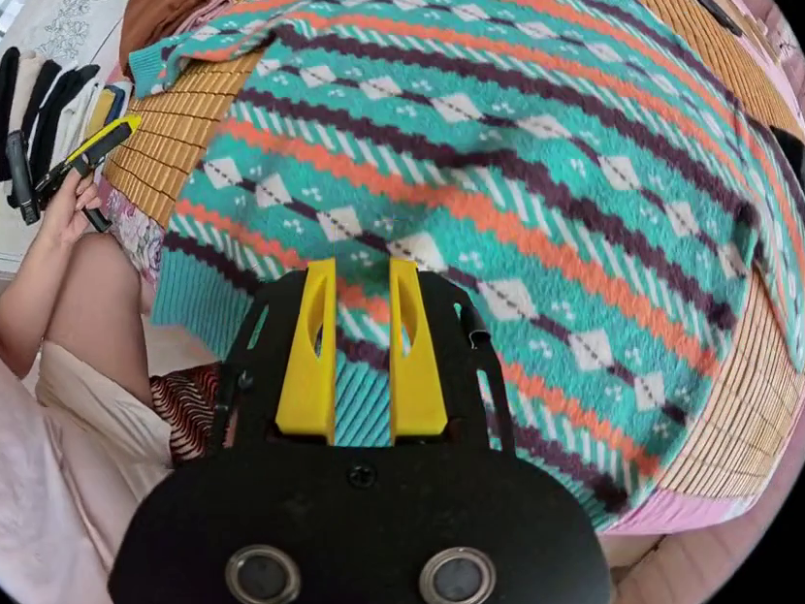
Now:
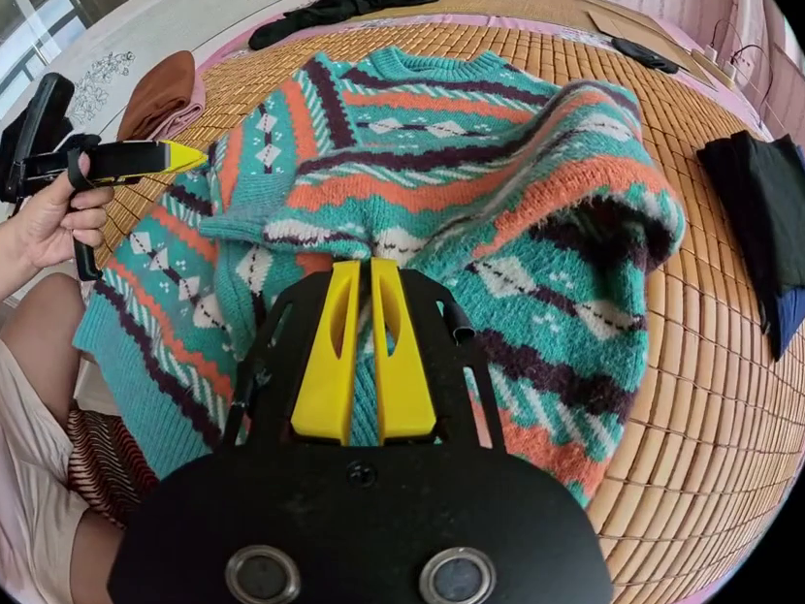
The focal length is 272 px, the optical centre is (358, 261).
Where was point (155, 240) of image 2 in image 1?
[250, 168]
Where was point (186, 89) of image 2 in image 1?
out of view
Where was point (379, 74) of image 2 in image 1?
out of view
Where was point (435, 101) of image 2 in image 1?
[581, 16]
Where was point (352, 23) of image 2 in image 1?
out of view
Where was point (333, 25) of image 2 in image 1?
out of view
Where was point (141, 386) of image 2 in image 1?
hidden
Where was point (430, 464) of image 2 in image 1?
on the gripper
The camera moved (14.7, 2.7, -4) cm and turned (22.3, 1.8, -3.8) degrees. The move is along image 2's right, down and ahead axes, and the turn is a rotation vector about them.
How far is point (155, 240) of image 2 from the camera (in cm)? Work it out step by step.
In image 1: (250, 168)
Lens distortion: too large to triangulate
Depth by eye ≈ 28.2 cm
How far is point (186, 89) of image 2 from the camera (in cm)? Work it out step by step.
In image 1: out of view, so can't triangulate
Depth by eye ≈ 48.8 cm
